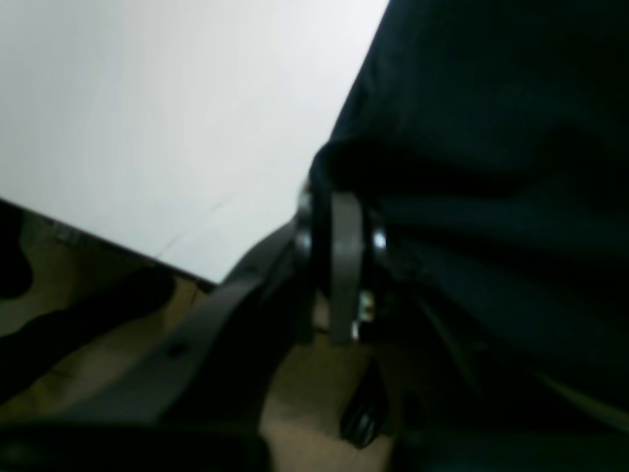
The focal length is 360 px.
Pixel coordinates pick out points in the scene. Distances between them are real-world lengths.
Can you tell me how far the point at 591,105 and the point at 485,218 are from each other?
5.8cm

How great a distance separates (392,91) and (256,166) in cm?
5.4

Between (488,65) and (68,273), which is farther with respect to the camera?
(68,273)

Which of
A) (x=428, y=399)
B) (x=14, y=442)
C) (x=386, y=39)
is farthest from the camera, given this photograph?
(x=386, y=39)

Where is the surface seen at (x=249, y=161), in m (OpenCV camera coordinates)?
(-0.023, -0.026, 0.127)

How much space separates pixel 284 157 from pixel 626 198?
12.8cm

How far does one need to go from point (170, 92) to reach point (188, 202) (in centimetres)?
3.9

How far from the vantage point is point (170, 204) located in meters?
0.131

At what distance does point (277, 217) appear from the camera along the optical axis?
0.128m

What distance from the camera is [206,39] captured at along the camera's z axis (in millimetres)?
124

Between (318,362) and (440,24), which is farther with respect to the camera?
(318,362)

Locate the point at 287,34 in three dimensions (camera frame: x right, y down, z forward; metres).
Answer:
(-0.009, -0.069, 0.122)

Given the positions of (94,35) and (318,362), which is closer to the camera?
(94,35)

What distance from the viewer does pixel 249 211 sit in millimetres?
129

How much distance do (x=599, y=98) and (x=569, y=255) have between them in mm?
59

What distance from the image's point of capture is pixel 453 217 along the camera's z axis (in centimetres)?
12.3

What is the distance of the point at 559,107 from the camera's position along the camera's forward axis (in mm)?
126

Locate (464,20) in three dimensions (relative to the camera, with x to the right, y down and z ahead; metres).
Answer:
(0.053, -0.076, 0.123)

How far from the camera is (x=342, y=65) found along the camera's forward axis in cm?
12.1

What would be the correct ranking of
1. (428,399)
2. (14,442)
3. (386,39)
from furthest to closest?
(386,39) > (428,399) > (14,442)

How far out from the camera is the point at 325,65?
0.400 ft

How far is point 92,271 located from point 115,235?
2.800ft

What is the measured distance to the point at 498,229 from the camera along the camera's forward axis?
123mm
